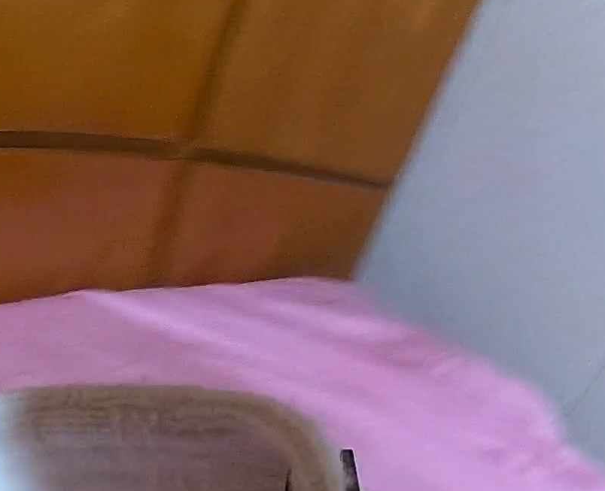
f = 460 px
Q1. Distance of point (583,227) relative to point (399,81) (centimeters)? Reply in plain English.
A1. The distance separating point (399,81) and point (583,227) is roughly 35.3 cm.

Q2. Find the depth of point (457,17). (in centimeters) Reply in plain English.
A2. The camera is separated from point (457,17) by 70.5 cm.

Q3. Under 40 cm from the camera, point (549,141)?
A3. Nope

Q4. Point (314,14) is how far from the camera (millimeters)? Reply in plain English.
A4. From where the picture was taken, point (314,14) is about 549 mm away.

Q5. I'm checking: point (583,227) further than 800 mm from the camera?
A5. Nope

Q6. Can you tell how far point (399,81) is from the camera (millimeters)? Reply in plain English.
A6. The depth of point (399,81) is 701 mm.

